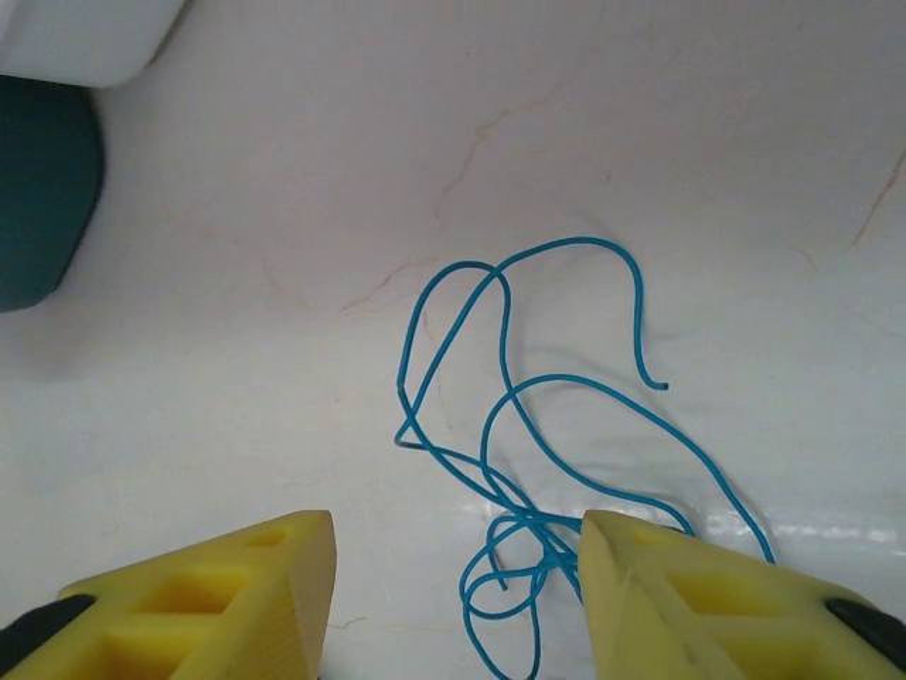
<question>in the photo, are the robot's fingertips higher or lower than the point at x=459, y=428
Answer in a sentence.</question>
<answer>In the photo, the robot's fingertips appear lower than the point at x=459, y=428.</answer>
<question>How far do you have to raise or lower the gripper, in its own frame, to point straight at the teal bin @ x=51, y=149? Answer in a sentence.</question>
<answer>That's 4 cm up, gripper frame.</answer>
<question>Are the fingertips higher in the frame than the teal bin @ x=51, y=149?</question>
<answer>No.</answer>
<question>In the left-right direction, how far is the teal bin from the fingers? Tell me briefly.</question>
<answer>Estimate: 18 cm left.</answer>
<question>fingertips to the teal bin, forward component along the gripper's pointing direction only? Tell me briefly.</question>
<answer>18 cm from the fingertips.</answer>
